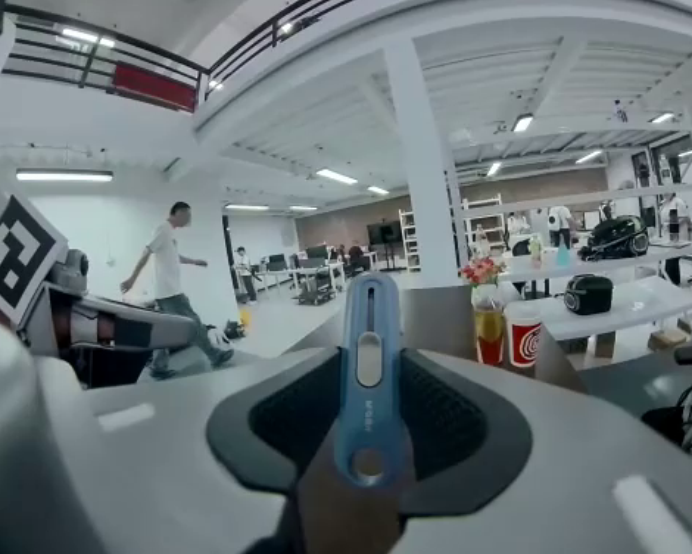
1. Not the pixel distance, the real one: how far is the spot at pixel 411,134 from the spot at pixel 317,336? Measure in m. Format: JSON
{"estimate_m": 1.1}
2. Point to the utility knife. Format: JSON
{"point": [365, 361]}
